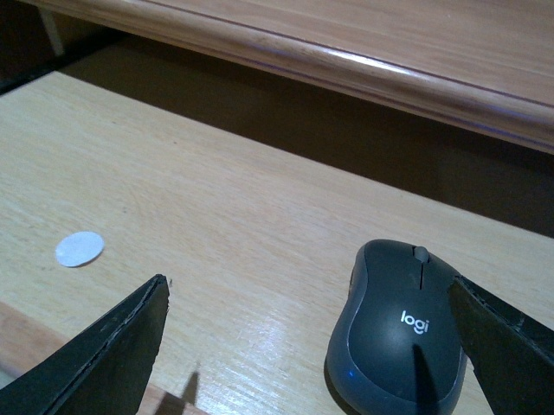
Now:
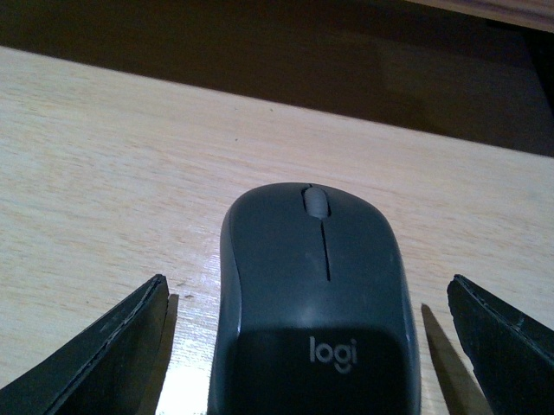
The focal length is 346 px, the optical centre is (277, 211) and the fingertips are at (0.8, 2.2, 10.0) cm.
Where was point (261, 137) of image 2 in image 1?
[395, 212]
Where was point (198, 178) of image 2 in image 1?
[355, 231]
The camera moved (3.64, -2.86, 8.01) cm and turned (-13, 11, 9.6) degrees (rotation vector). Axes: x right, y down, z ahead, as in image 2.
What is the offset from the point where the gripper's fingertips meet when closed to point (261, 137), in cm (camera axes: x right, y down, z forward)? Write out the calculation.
Match in image 1: (395, 212)
Lens distortion: small
Corrected for the turn = (395, 212) rotated by (13, -11, -9.6) degrees = (319, 120)
Disparity in x = 319 - 261 = 58 px
Pixels from centre = 319 - 277 = 42 px
Depth = (focal length * move right - pixels from centre * move ahead) / disparity = (346 * 3.64 - 42 * 8.01) / 58 = (1259.44 - 336.42) / 58 = 923.02 / 58 = 15.9 cm
Right of the camera = (x - centre x) * depth / focal length = (261 - 277) * 15.9 / 346 = -0.7 cm
Down from the camera = (y - centre y) * depth / focal length = (137 - 211) * 15.9 / 346 = -3.4 cm
Offset = (right, down, depth) - fingertips = (-0.7, -3.4, 15.9) - (0.8, 2.2, 10.0) = (-1.5, -5.6, 5.9) cm
Is that point where the fingertips would close? no
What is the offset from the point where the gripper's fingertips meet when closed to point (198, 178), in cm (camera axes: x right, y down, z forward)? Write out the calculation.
Match in image 1: (355, 231)
Lens distortion: small
Corrected for the turn = (355, 231) rotated by (13, -11, -9.6) degrees = (284, 145)
Disparity in x = 284 - 198 = 86 px
Pixels from centre = 284 - 277 = 7 px
Depth = (focal length * move right - pixels from centre * move ahead) / disparity = (346 * 3.64 - 7 * 8.01) / 86 = (1259.44 - 56.07) / 86 = 1203.37 / 86 = 14.0 cm
Right of the camera = (x - centre x) * depth / focal length = (198 - 277) * 14.0 / 346 = -3.2 cm
Down from the camera = (y - centre y) * depth / focal length = (178 - 211) * 14.0 / 346 = -1.3 cm
Offset = (right, down, depth) - fingertips = (-3.2, -1.3, 14.0) - (0.8, 2.2, 10.0) = (-4.0, -3.5, 4.0) cm
Is that point where the fingertips would close? no
